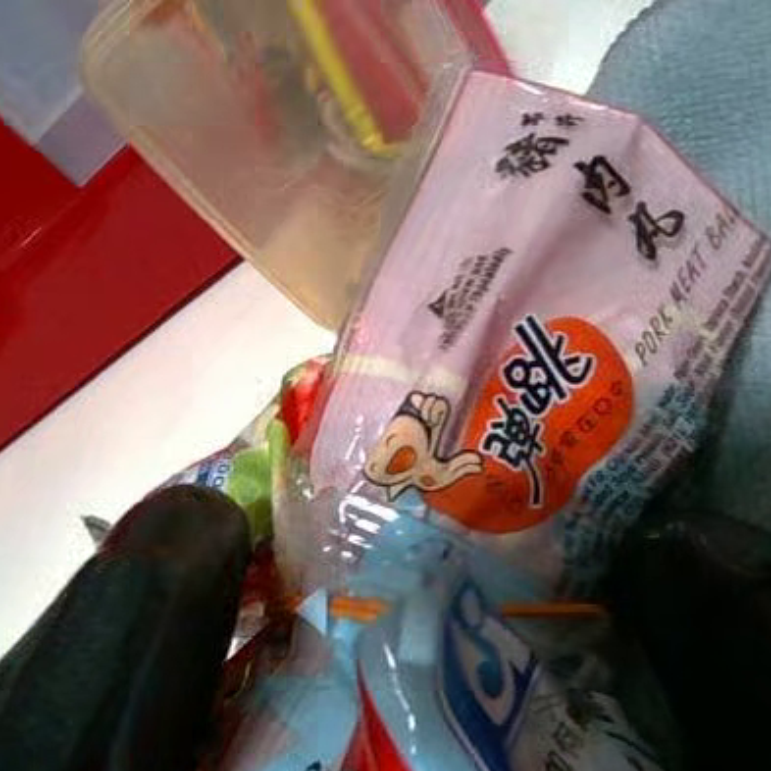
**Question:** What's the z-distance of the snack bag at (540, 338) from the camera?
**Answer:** 8.9 cm.

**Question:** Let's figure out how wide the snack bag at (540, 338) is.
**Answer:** 4.4 cm.

